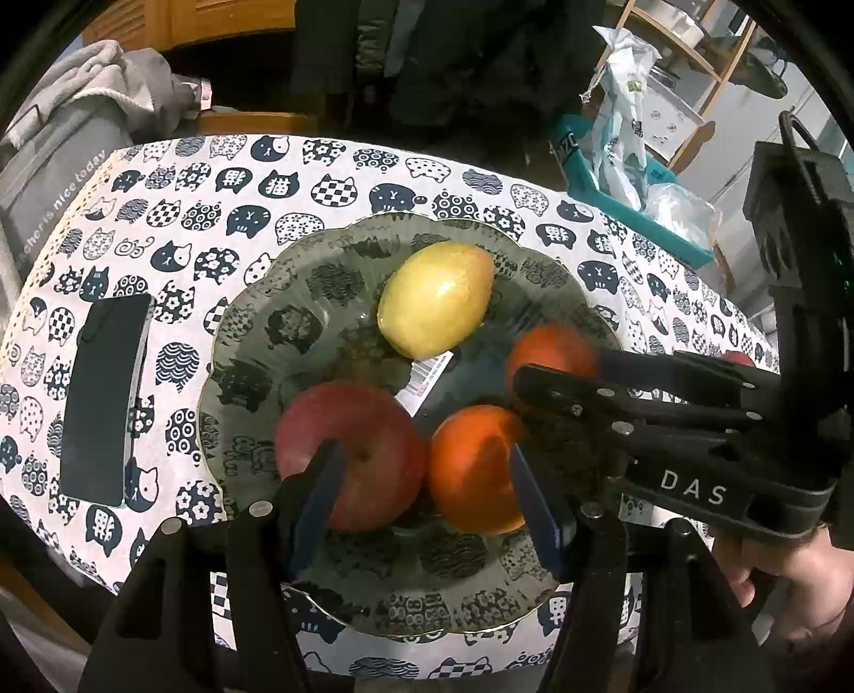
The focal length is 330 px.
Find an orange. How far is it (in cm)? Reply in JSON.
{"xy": [469, 484], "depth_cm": 13.2}
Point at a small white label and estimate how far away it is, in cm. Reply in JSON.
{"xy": [425, 373], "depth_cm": 21.5}
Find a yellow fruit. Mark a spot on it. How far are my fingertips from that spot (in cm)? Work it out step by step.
Where the fingertips would meet: at (424, 445), depth ≈ 13.1 cm
Yellow fruit: at (434, 301), depth ≈ 17.4 cm
Ahead = object depth − fingertip depth = 17.4 − 13.1 = 4.3 cm
Right of the fingertips ≈ 0.5 cm
Down from the fingertips ≈ -6.6 cm
Distance = √(ahead² + right² + down²) = √(4.3² + 0.5² + (-6.6)²) = 7.9 cm
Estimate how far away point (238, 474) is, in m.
0.158
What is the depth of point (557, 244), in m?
0.269
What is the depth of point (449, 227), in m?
0.216
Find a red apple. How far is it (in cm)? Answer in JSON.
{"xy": [384, 446], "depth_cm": 13.5}
